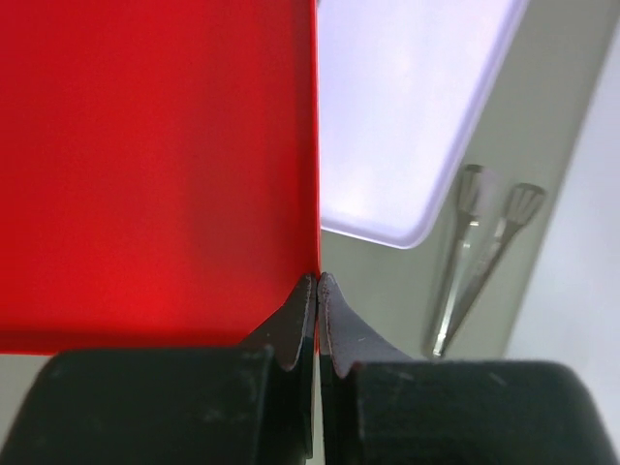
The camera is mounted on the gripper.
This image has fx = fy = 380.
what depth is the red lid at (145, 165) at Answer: The estimated depth of the red lid at (145, 165) from the camera is 148 mm.
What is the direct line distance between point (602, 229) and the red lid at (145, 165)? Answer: From point (602, 229) to the red lid at (145, 165) it is 706 mm.
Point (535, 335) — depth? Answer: The estimated depth of point (535, 335) from the camera is 712 mm.
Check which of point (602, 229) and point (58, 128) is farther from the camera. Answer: Of point (602, 229) and point (58, 128), the more distant from the viewpoint is point (602, 229).
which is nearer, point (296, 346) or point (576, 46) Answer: Depth-wise, of point (296, 346) and point (576, 46), the nearer is point (296, 346).
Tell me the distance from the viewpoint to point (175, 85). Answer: The estimated depth of point (175, 85) from the camera is 142 mm.
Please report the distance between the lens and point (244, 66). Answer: Point (244, 66) lies at roughly 140 mm from the camera.
